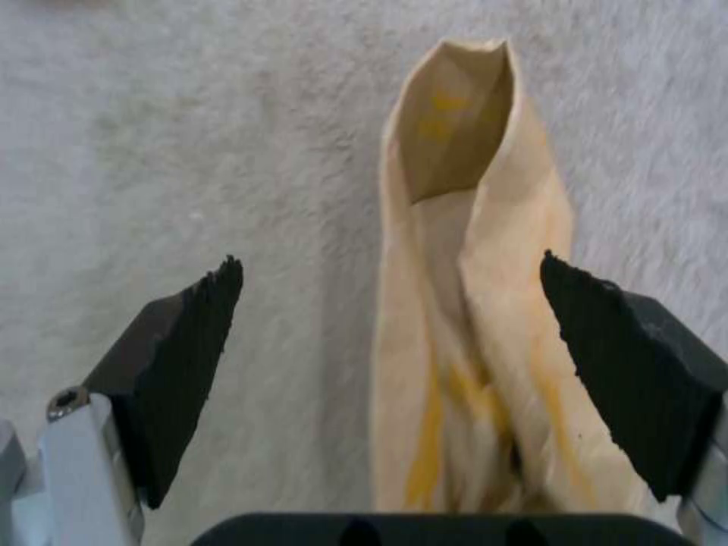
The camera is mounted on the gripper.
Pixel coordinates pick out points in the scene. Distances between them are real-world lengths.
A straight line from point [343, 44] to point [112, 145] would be 6 inches long.
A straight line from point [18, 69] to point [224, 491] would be 10 inches long.
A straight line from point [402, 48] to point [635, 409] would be 8 inches long.
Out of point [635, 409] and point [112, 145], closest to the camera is point [635, 409].
